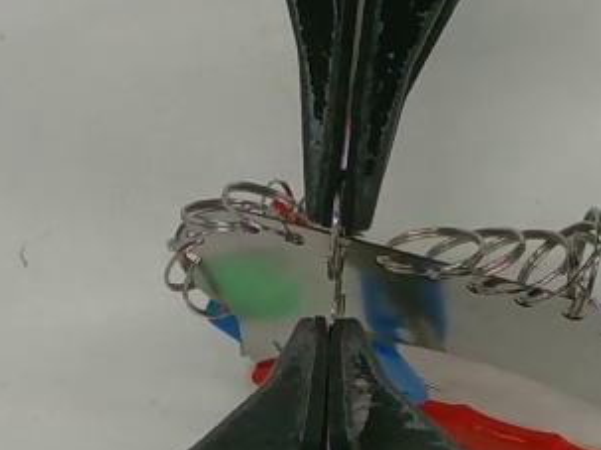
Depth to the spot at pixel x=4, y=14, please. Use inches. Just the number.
15.0
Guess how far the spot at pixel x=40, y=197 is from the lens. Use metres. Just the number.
0.323
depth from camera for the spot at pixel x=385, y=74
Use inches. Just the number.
5.1
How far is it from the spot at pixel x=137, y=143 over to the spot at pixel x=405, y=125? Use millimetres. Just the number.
111
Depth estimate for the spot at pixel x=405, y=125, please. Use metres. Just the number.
0.277
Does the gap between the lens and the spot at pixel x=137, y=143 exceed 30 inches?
no
